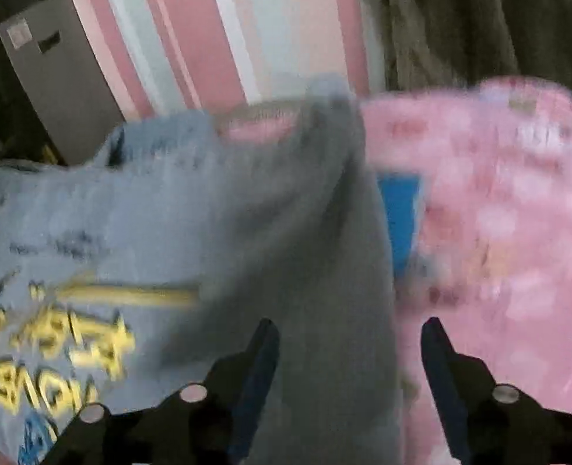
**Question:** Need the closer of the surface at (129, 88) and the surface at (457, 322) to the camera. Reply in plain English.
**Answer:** Looks like the surface at (457, 322).

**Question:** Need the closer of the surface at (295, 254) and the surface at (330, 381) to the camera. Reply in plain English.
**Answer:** Looks like the surface at (330, 381).

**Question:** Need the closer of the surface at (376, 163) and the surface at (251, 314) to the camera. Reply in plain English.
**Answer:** Looks like the surface at (251, 314).

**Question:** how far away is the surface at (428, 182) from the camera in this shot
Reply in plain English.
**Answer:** Around 21.6 centimeters.

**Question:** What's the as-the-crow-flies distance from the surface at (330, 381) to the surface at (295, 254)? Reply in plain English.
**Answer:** That's roughly 5.7 centimeters.

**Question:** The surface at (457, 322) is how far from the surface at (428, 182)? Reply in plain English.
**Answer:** approx 10.0 centimeters

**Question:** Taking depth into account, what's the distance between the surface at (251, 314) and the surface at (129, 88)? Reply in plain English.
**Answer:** About 83.2 centimeters apart.

